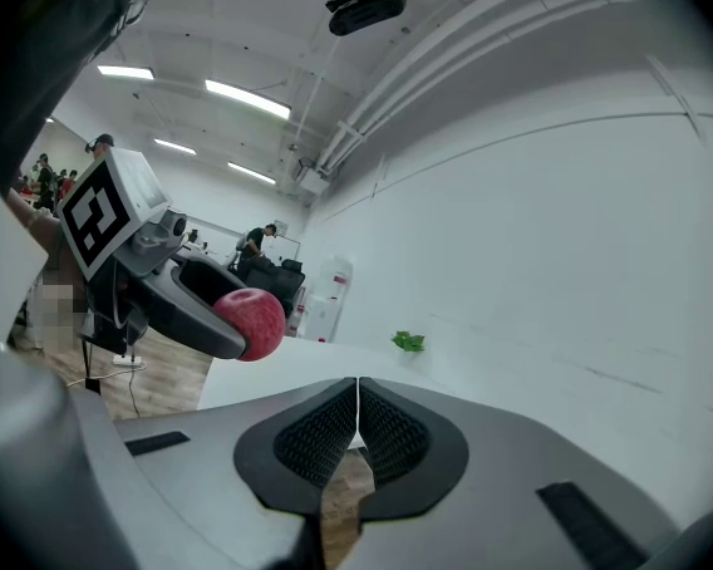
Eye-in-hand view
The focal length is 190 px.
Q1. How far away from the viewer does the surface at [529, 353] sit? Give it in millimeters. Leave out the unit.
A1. 528

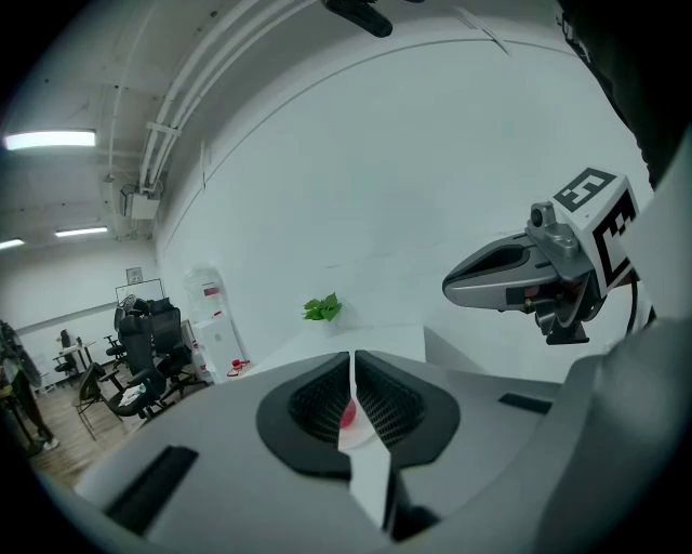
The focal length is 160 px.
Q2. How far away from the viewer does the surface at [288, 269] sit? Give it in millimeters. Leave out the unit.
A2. 871

